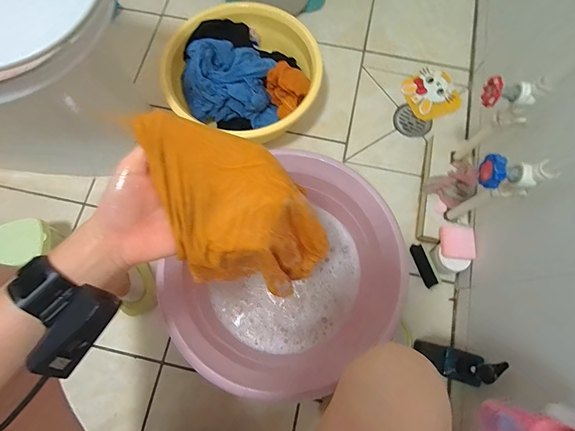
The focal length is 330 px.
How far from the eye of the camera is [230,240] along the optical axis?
0.31 metres

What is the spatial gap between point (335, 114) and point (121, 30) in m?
0.69

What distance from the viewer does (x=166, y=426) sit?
0.69 m

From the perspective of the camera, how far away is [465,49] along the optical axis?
3.142 ft

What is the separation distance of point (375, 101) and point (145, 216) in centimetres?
80.4

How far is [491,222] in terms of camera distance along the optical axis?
2.245 feet

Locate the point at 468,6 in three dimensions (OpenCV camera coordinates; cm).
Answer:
(55.5, -64.2, 100.8)

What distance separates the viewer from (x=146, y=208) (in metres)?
0.28

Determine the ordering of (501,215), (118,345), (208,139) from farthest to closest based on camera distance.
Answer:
(118,345) > (501,215) > (208,139)

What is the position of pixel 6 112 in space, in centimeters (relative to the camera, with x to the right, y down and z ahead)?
(-79.5, -29.3, 92.8)

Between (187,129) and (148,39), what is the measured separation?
89.5 centimetres

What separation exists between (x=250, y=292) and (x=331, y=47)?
28.66 inches

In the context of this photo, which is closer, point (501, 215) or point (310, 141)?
point (501, 215)

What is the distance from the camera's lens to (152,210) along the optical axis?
0.29 metres

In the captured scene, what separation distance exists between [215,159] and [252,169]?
36 millimetres

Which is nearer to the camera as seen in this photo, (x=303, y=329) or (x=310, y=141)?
(x=303, y=329)

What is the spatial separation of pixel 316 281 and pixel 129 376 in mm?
461

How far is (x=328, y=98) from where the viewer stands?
3.007 ft

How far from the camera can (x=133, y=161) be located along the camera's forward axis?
0.888ft

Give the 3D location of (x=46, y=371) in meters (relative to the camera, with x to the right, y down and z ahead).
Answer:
(-0.177, 0.115, 0.242)

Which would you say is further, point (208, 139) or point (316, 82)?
point (316, 82)

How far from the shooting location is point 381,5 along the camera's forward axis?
3.365ft

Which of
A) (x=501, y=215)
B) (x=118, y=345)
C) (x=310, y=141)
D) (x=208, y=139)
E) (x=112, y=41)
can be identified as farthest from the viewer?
(x=112, y=41)
